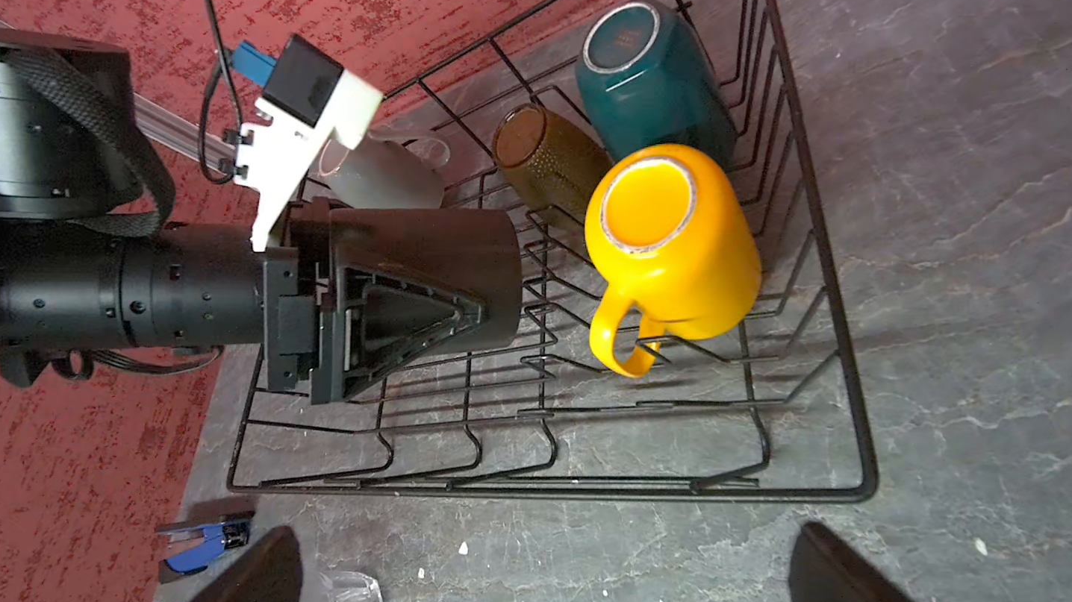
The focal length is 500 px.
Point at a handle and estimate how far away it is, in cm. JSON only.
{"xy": [618, 302], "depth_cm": 26.7}
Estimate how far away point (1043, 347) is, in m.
0.249
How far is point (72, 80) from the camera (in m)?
0.182
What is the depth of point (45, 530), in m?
0.612
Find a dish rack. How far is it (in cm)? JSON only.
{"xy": [743, 420], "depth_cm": 31.6}
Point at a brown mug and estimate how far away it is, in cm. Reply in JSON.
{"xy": [554, 162], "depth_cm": 35.8}
